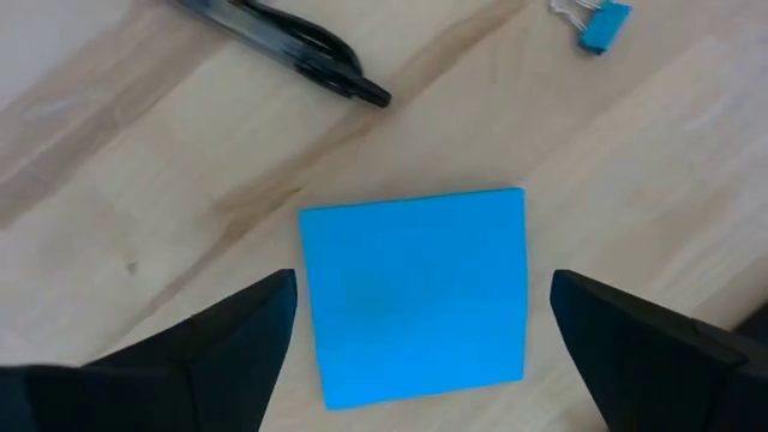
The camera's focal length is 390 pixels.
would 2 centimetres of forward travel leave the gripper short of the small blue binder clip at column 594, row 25 Yes
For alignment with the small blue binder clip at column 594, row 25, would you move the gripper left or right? right
